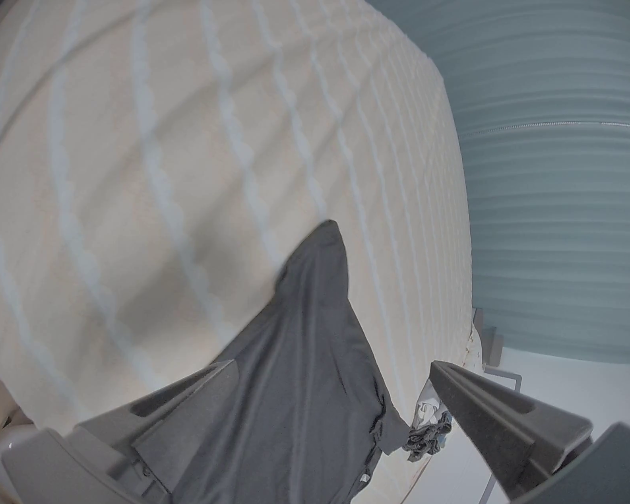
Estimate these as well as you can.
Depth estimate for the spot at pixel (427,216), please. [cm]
The spot at pixel (427,216) sits about 47.3cm away.

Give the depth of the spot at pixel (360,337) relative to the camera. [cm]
About 28.5cm from the camera.

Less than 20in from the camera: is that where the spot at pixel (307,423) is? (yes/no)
yes

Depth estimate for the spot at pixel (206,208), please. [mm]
That's 160mm.

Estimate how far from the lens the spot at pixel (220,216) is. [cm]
That's 16.8cm.

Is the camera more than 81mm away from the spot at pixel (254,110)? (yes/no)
yes

